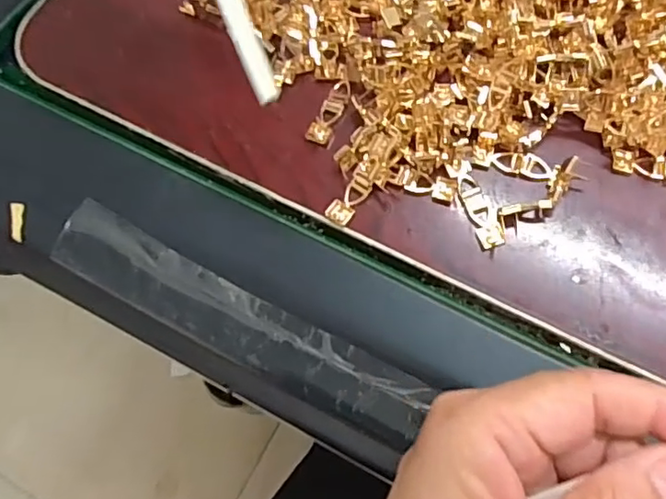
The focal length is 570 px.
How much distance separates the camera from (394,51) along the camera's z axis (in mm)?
299

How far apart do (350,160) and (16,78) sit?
0.677 feet

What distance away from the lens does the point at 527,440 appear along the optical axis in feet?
0.539

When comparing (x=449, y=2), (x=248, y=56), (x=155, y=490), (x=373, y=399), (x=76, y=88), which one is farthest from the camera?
(x=155, y=490)

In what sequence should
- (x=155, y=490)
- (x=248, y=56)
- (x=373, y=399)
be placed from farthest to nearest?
1. (x=155, y=490)
2. (x=373, y=399)
3. (x=248, y=56)

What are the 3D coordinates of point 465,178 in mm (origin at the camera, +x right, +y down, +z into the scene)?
(66, -36, 279)

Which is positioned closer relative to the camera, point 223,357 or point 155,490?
point 223,357

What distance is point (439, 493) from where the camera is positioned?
0.162 m

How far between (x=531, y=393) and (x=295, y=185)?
169mm

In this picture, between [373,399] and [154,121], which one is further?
[154,121]

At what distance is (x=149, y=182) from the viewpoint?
30.7cm

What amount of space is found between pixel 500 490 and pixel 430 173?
0.524 feet

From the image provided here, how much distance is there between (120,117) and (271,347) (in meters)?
0.154

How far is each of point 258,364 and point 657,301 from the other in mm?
185

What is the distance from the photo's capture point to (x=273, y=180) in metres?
0.301

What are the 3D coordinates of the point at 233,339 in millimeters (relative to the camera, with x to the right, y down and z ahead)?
(-44, 40, 281)

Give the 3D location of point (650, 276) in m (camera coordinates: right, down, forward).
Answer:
(0.148, 0.013, 0.251)

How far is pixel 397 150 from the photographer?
11.11 inches

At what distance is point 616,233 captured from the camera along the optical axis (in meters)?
0.261

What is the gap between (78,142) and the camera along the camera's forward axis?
0.320 metres

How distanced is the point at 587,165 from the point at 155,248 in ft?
0.720

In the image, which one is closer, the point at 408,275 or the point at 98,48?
the point at 408,275

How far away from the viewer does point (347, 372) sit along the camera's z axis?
0.263 metres
